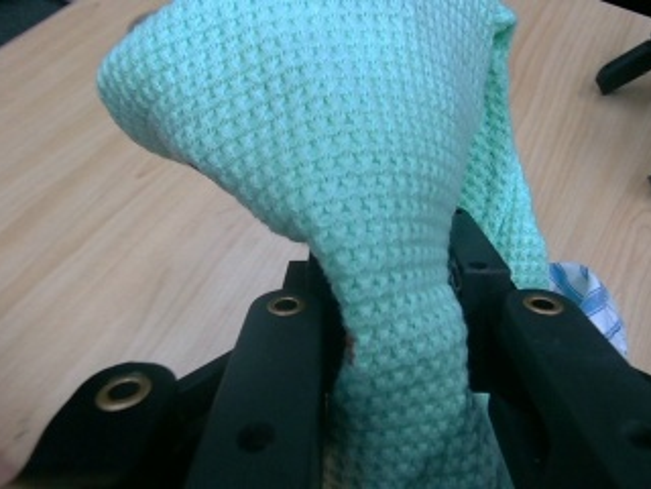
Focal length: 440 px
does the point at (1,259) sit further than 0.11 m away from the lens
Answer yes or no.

Yes.

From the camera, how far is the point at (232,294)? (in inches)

Roughly 10.1 in.

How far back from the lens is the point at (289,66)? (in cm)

Roughly 7.5 cm.

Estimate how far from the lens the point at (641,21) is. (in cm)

Roughly 36.8 cm.

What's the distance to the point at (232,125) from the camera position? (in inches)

Roughly 3.0 in.

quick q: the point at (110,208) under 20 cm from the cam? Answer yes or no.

No.

